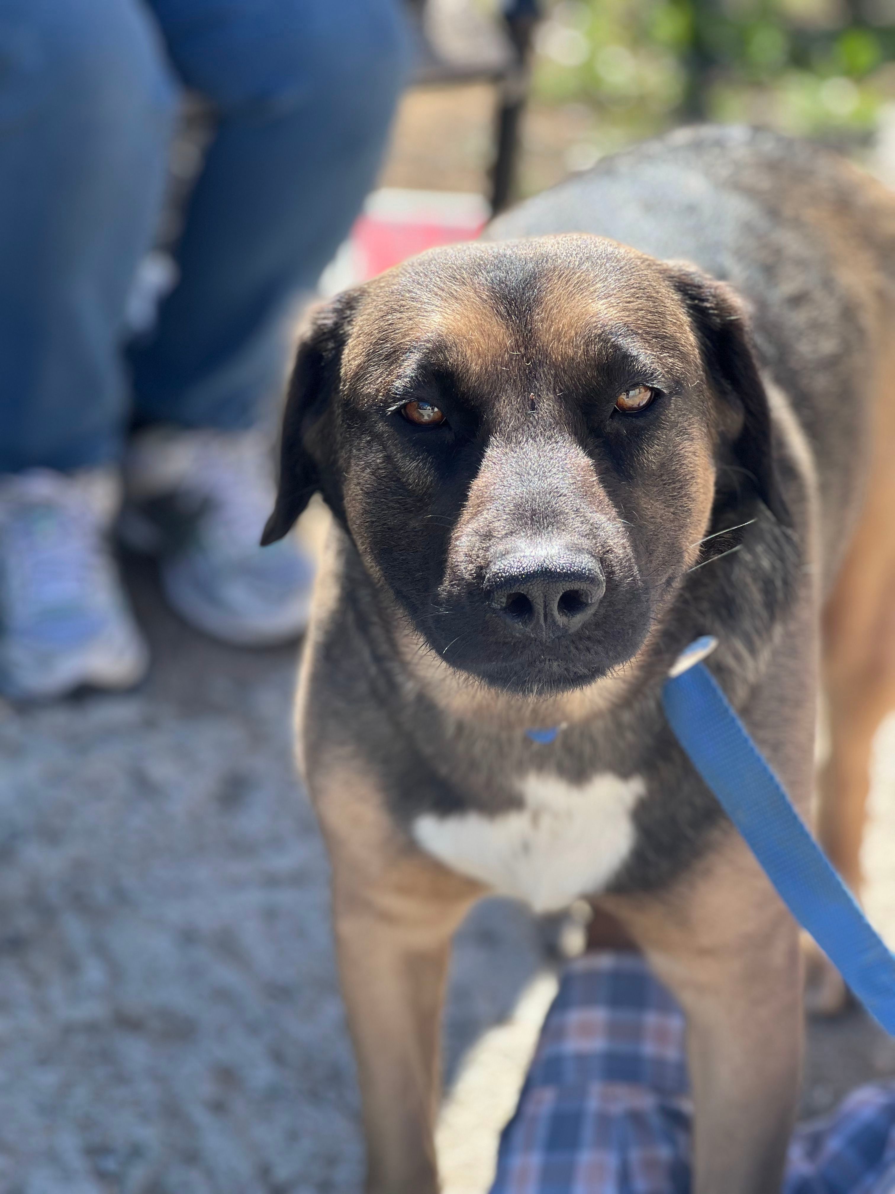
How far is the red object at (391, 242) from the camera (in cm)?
154.7
